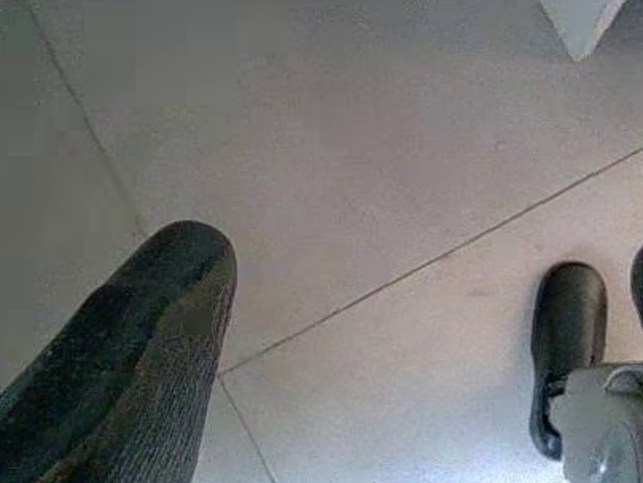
Q1. Locate the tile floor with one point.
A1. [325, 88]

Q2. What's the distance to pixel [428, 432] from the camera position? Reply in plain English.
A2. Pixel [428, 432] sits about 63.4cm away.

Q3. Is the camera more than 5cm away from pixel [80, 341]?
A3. yes

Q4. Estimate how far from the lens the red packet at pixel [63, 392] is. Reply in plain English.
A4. I can't tell, because I don't see any red packet.

Q5. Find the distance between pixel [284, 319] and the pale tiled floor at pixel [358, 136]. Reply in plain English.
A5. Best guess: 19.8cm.

